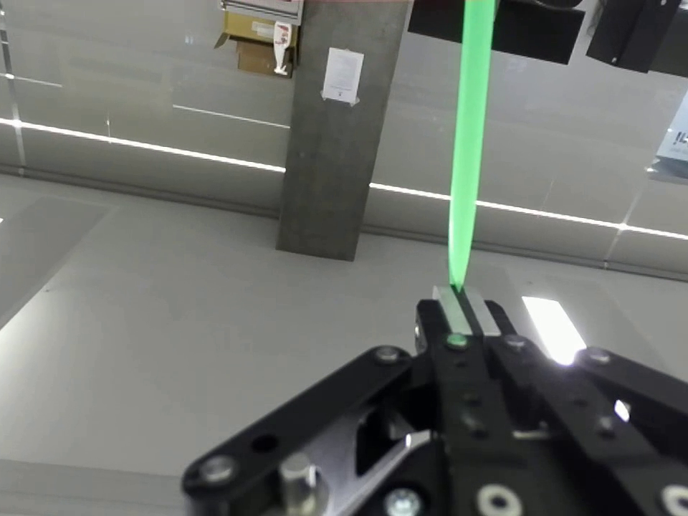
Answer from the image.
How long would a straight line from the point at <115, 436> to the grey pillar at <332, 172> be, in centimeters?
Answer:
199.5 cm
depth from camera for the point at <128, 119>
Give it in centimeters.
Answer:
363.8 cm
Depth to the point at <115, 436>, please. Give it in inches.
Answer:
79.3 in
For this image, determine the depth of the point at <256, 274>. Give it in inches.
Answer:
127.6 in
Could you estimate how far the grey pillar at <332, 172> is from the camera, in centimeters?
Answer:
327.7 cm
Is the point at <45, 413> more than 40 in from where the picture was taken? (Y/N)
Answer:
Y
